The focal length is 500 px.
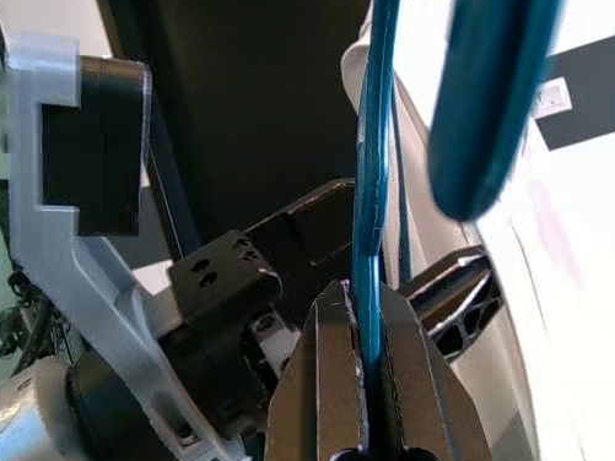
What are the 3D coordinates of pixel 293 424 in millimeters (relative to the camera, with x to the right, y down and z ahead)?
(-2, 27, 67)

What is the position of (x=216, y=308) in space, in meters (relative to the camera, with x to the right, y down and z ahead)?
(-0.026, 0.023, 0.142)

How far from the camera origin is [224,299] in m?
0.14

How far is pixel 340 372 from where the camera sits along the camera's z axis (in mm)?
73

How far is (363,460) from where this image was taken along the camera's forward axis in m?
0.07

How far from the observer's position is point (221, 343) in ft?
0.47

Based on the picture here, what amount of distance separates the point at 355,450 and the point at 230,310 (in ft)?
0.28

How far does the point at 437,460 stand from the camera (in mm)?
62

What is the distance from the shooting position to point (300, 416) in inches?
2.68

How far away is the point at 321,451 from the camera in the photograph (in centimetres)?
6.2

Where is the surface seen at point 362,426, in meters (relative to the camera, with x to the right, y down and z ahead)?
(0.008, 0.027, 0.066)

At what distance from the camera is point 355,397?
0.07 meters

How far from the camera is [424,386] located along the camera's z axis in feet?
0.23
